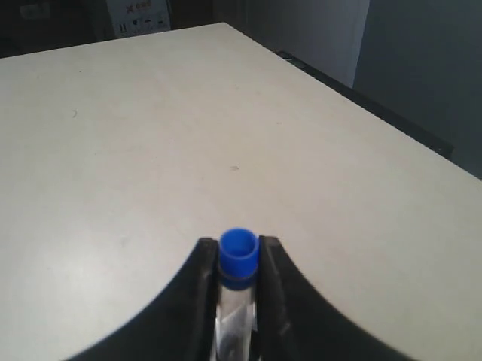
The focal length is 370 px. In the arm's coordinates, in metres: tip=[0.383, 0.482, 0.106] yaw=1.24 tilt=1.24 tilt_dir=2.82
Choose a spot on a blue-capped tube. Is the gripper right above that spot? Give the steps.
Blue-capped tube: pixel (239, 259)
Spot straight below the gripper: (238, 263)
Offset right in the picture ≈ 0.000 m
Offset up in the picture ≈ -0.007 m
Picture right, in the arm's axes = (cos(yaw), sin(yaw)) = (cos(1.24), sin(1.24)) = (0.325, 0.946)
Picture up, in the arm's axes = (-sin(yaw), cos(yaw)) = (-0.946, 0.325)
Move = offset right * picture right + offset up * picture up = 0.000 * (0.325, 0.946) + (-0.007) * (-0.946, 0.325) = (0.007, -0.002) m
Goal = tip + move = (0.383, 0.482) + (0.007, -0.002) = (0.390, 0.480) m
Length of the move = sqrt(0.007^2 + (-0.002)^2) = 0.007 m
Lined up (within 0.02 m)? 0.007 < 0.02, so yes
